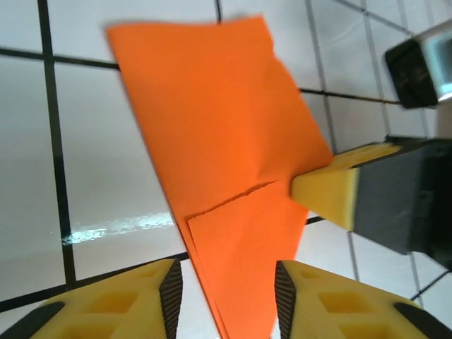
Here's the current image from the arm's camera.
(1) Are my finger tips less than 2.9 centimetres off from the paper seen at x=240, y=268?
A) Yes
B) No
Solution: B) No
